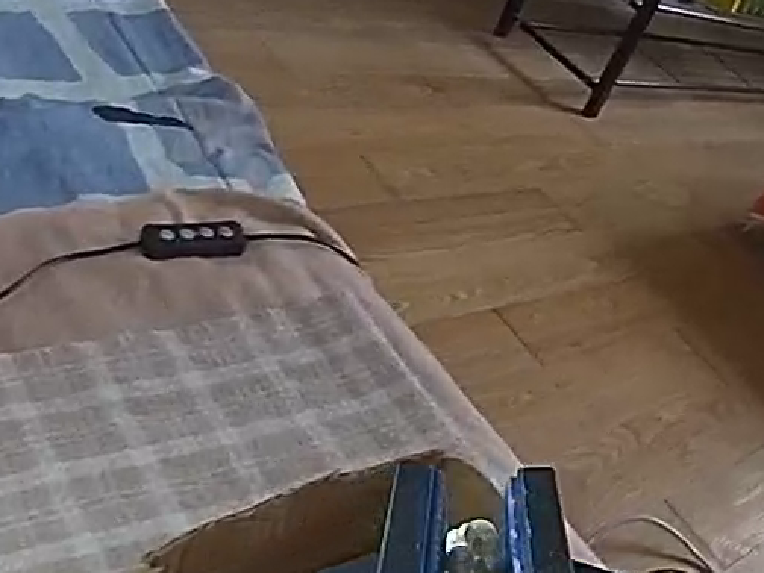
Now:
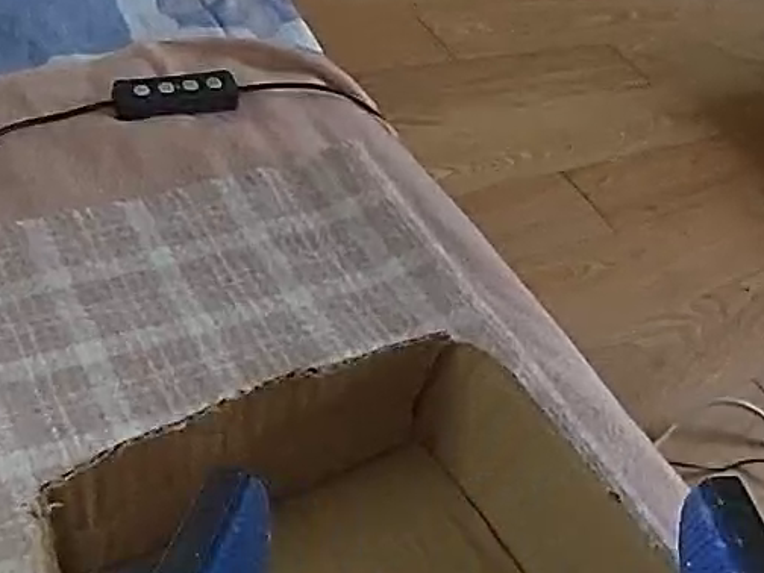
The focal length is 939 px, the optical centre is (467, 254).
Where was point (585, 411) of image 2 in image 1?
hidden
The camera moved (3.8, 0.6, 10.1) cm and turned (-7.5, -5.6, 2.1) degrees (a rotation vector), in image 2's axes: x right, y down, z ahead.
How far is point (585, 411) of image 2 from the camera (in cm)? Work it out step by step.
Match in image 1: hidden, so can't triangulate
Estimated depth ≈ 43.0 cm
